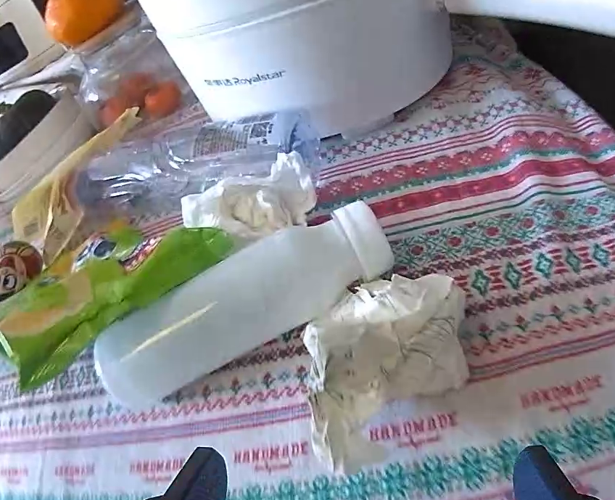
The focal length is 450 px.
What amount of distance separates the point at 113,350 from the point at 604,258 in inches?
10.20

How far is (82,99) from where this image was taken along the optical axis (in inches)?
16.92

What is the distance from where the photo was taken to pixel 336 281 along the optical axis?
209 mm

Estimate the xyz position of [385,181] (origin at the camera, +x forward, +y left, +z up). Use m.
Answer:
(0.280, -0.048, 0.045)

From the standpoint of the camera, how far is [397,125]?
1.029ft

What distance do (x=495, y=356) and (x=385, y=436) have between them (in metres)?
0.06

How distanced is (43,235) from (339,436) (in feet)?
1.04

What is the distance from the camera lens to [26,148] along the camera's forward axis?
1.351ft

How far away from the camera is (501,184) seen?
24.8cm

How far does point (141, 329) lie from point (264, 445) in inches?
3.34

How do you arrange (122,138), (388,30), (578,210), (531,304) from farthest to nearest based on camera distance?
(122,138), (388,30), (578,210), (531,304)

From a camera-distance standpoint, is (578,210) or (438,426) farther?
(578,210)

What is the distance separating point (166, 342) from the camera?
21.2cm

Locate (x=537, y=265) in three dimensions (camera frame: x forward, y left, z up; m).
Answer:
(0.205, -0.115, -0.005)

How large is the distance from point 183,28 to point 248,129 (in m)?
0.09

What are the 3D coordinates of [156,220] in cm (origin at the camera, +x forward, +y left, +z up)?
(34.1, 12.0, 2.7)

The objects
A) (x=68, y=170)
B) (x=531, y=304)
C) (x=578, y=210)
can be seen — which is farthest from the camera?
(x=68, y=170)

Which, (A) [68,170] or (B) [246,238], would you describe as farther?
(A) [68,170]

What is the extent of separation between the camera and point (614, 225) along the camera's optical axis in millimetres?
203

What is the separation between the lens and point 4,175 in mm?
417

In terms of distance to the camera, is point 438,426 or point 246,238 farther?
point 246,238

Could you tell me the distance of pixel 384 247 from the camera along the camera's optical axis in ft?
0.68

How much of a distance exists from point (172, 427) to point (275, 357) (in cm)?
7.1
